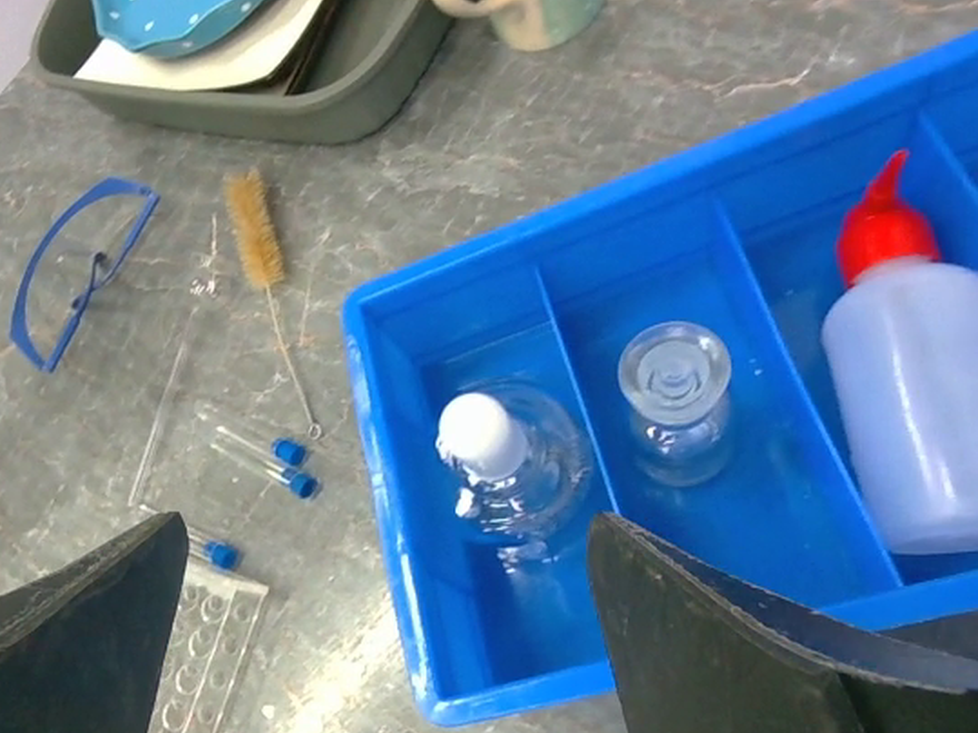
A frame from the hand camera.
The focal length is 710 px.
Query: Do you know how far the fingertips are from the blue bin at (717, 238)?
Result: Around 258 millimeters.
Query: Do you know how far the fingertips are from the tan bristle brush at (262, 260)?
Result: Around 351 millimeters.
